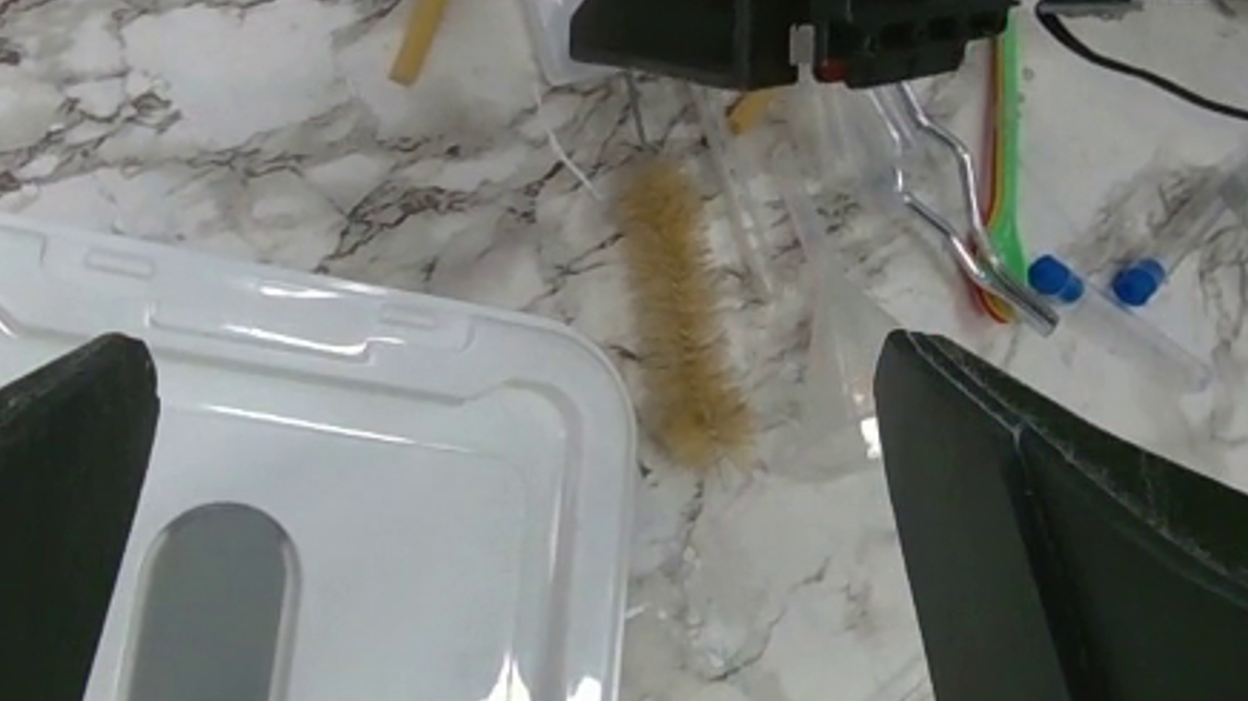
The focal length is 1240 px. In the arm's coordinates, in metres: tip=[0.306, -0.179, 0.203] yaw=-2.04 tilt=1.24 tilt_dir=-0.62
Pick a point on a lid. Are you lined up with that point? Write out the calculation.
Lid: at (301, 453)
Spot straight below the gripper: (257, 503)
Gap right in the picture ≈ 0.011 m
Gap up in the picture ≈ 0.012 m
Picture right, in the arm's axes = (cos(yaw), sin(yaw)) = (cos(-2.04), sin(-2.04)) = (-0.452, -0.892)
Picture up, in the arm's axes = (-sin(yaw), cos(yaw)) = (0.892, -0.452)
Move = gap right * picture right + gap up * picture up = 0.011 * (-0.452, -0.892) + 0.012 * (0.892, -0.452) = (0.006, -0.015) m
New position = tip + move = (0.306, -0.179) + (0.006, -0.015) = (0.312, -0.194) m
Length of the move = sqrt(0.006^2 + (-0.015)^2) = 0.016 m
Lined up (within 0.02 m)? 0.016 < 0.02, so yes
